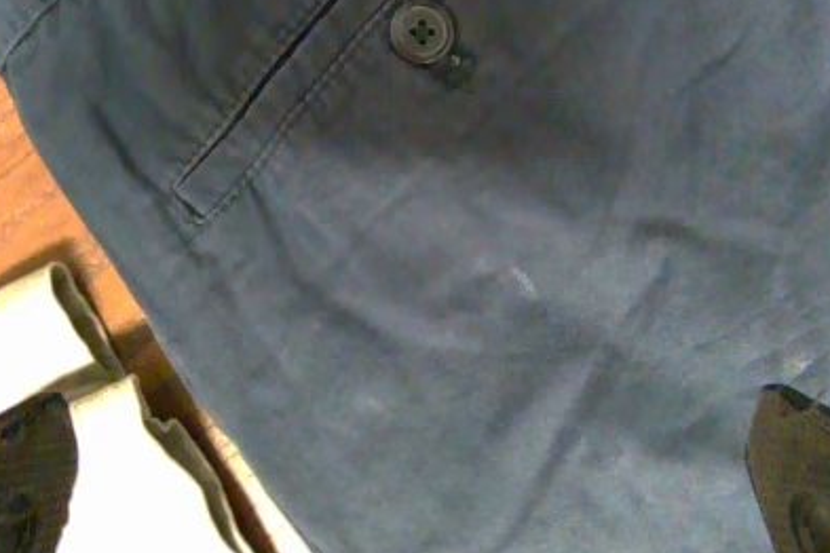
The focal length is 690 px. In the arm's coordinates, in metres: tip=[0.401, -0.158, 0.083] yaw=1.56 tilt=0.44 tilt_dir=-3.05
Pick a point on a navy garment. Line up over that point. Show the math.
Navy garment: at (484, 285)
Spot straight below the gripper: (420, 341)
Gap right in the picture ≈ 0.016 m
Gap up in the picture ≈ 0.014 m
Picture right, in the arm's axes = (cos(yaw), sin(yaw)) = (cos(1.56), sin(1.56)) = (0.011, 1.000)
Picture up, in the arm's axes = (-sin(yaw), cos(yaw)) = (-1.000, 0.011)
Move = gap right × picture right + gap up × picture up = 0.016 × (0.011, 1.000) + 0.014 × (-1.000, 0.011) = (-0.014, 0.016) m
New position = tip + move = (0.401, -0.158) + (-0.014, 0.016) = (0.387, -0.142) m
Distance to move = √((-0.014)² + 0.016²) = 0.021 m
Lined up before moving (within 0.02 m)? 0.021 ≥ 0.02, so no
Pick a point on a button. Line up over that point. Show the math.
Button: at (423, 26)
Spot straight below the gripper: (420, 341)
Gap right in the picture ≈ 0.000 m
Gap up in the picture ≈ 0.076 m
Picture right, in the arm's axes = (cos(yaw), sin(yaw)) = (cos(1.56), sin(1.56)) = (0.011, 1.000)
Picture up, in the arm's axes = (-sin(yaw), cos(yaw)) = (-1.000, 0.011)
Move = gap right × picture right + gap up × picture up = 0.000 × (0.011, 1.000) + 0.076 × (-1.000, 0.011) = (-0.076, 0.001) m
New position = tip + move = (0.401, -0.158) + (-0.076, 0.001) = (0.325, -0.157) m
Distance to move = √((-0.076)² + 0.001²) = 0.076 m
Lined up before moving (within 0.02 m)? 0.076 ≥ 0.02, so no
